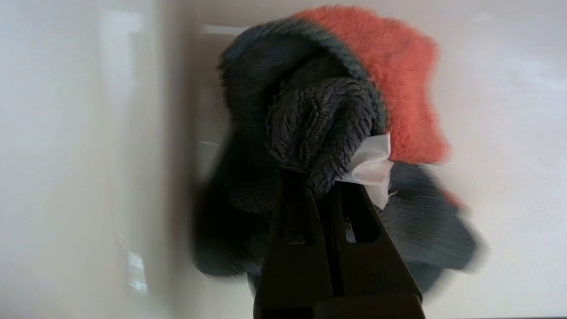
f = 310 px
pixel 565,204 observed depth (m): 0.18
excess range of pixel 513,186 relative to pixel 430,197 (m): 0.03
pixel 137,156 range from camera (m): 0.16
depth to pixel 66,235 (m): 0.17
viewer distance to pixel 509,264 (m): 0.18
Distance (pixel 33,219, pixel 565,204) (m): 0.30
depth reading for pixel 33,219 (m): 0.16
